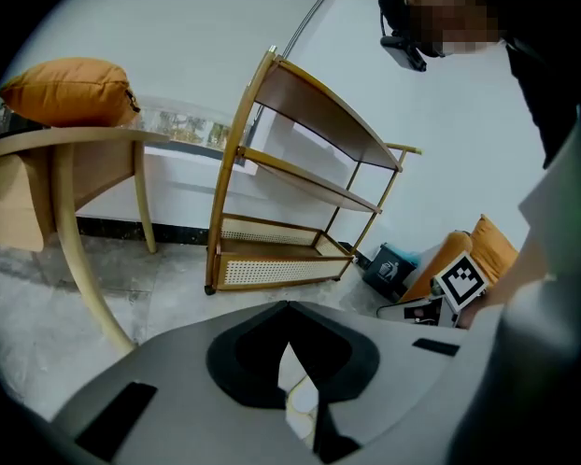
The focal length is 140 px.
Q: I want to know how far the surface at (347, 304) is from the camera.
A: 0.644 m
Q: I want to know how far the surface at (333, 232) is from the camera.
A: 1.119 m
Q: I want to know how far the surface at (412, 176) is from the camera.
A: 0.887 m
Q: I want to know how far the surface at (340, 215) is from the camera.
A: 1.047 m
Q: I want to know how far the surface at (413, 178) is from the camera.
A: 0.884 m
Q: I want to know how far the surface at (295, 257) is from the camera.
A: 0.505 m
